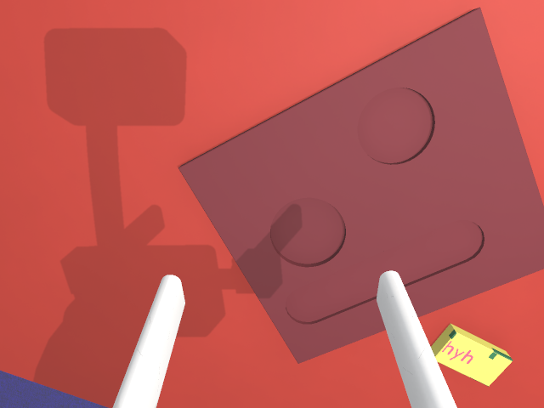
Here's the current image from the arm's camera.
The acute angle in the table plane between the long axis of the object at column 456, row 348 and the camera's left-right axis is 28 deg.
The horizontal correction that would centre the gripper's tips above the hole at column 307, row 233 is 1.2 inches.
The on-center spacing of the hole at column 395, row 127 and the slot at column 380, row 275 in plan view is 4.2 inches.
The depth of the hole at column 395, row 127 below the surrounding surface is 0.2 inches.
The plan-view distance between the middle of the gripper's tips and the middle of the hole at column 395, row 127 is 3.4 inches.
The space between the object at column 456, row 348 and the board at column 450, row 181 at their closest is 0.9 inches.
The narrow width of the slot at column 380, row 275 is 1.3 inches.
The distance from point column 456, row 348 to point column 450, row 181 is 5.3 inches.
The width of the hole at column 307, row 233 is 2.1 inches.
